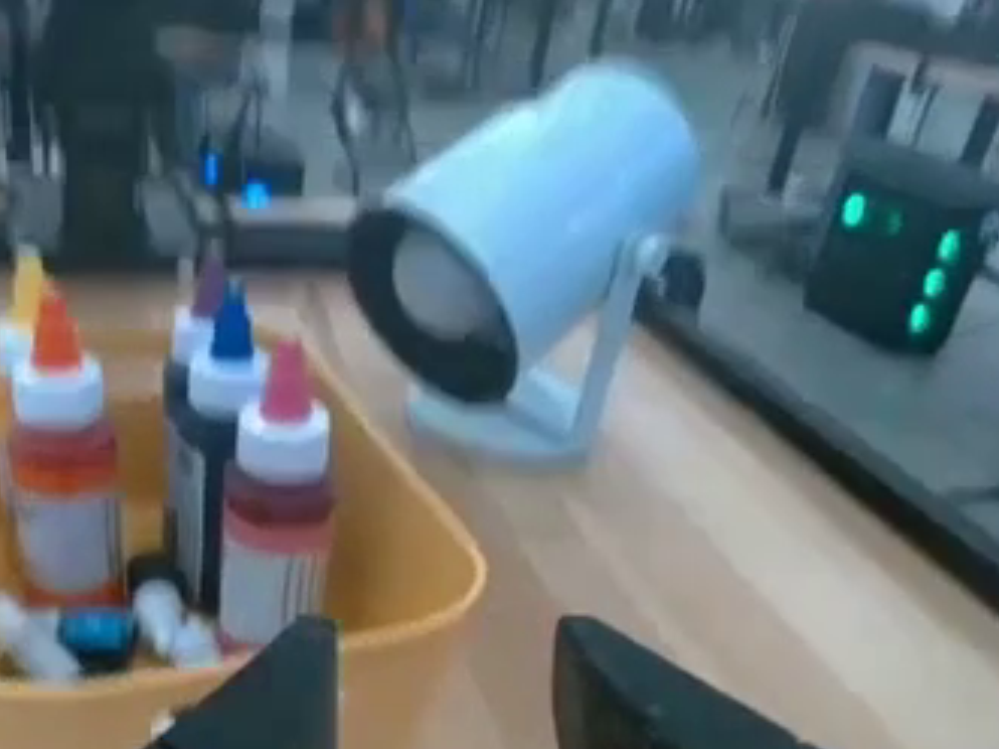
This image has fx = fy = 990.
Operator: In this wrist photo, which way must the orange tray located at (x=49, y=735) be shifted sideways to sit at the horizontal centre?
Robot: Right.
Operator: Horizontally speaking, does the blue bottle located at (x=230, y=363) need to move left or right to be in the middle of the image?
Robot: Right.
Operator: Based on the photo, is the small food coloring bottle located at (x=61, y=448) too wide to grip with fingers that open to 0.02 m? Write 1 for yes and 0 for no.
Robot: 1
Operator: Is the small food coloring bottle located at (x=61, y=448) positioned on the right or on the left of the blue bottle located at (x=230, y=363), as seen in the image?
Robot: Left.
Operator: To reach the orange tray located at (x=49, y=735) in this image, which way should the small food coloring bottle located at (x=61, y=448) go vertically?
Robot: Down.
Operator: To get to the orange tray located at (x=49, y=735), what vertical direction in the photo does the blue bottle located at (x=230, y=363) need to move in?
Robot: Down.
